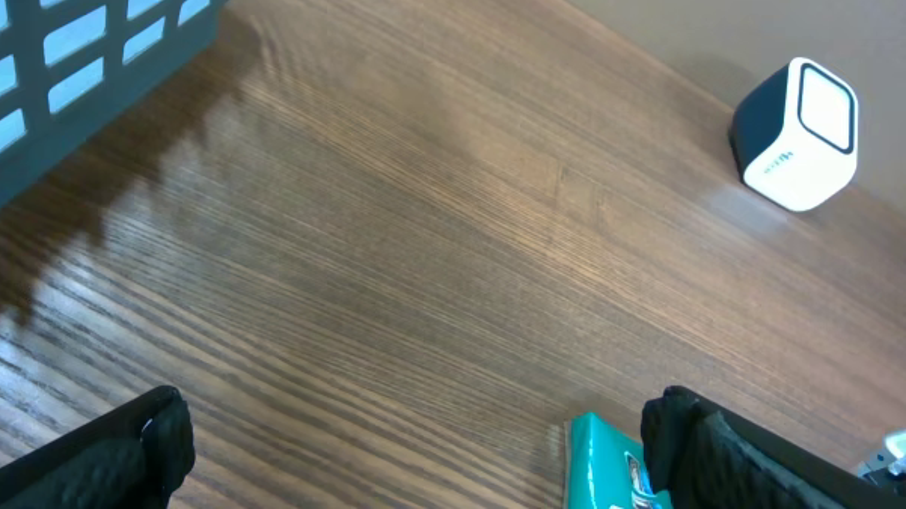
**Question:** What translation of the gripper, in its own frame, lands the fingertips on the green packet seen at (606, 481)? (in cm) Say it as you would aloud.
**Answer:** Right by eight centimetres / down by eleven centimetres / forward by seven centimetres.

